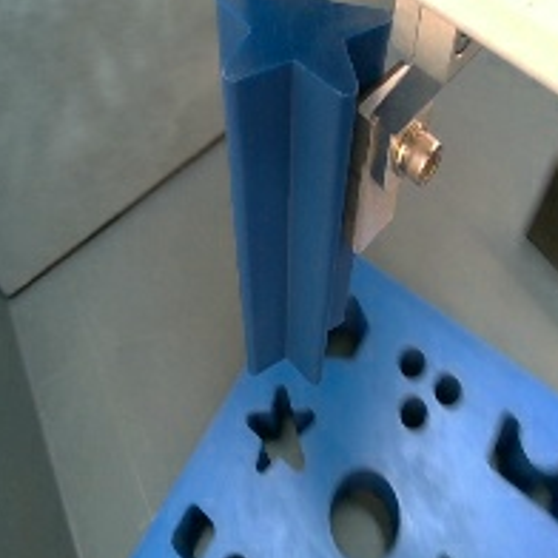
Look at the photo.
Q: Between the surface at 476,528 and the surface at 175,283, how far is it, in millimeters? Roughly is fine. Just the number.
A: 282
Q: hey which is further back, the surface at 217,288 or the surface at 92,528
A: surface at 217,288
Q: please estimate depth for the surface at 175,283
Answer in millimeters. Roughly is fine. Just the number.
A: 411
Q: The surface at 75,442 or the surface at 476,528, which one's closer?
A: surface at 476,528
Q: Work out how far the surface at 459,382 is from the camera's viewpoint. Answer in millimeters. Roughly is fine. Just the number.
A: 291
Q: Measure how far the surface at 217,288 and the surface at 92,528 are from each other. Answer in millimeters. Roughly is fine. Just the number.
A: 171
